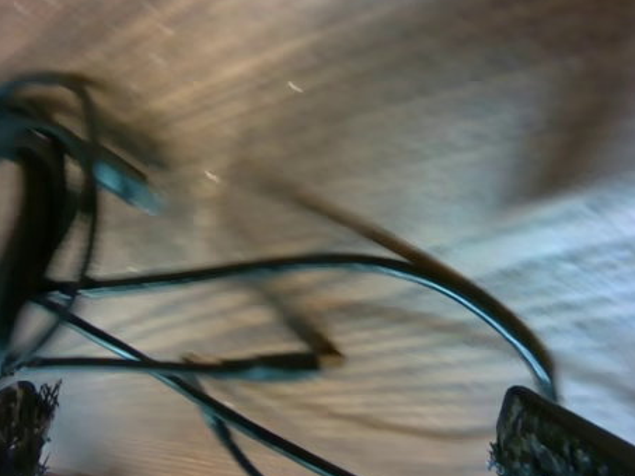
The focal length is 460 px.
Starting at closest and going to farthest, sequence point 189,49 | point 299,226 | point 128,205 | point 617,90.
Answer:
point 617,90, point 189,49, point 299,226, point 128,205

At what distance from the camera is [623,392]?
0.139 metres

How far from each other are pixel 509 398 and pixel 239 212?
0.094 m

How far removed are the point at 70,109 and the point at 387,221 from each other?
0.112 m

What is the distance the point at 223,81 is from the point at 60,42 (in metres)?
0.057

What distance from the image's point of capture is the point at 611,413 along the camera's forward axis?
0.144 m

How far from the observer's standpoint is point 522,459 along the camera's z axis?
0.291ft

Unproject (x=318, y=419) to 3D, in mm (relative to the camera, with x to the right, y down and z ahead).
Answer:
(0, 79, 198)

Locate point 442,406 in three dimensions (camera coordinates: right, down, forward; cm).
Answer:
(4.5, 6.1, 16.8)

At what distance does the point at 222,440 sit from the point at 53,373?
122 millimetres

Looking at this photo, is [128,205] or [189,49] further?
[128,205]

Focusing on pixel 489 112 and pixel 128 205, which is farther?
pixel 128 205

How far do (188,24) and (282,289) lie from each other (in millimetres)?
90

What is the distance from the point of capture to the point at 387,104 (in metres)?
0.114

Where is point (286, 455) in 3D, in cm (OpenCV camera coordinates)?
(-1.6, 10.9, 22.6)

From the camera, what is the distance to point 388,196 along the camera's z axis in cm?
12.8

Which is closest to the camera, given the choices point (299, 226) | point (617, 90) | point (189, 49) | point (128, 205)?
point (617, 90)

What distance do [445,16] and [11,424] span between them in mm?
117

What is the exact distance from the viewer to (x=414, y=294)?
0.144 meters

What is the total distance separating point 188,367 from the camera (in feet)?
0.695

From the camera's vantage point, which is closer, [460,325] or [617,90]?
[617,90]

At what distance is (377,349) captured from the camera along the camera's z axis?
6.40 inches

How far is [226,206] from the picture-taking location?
0.490 feet
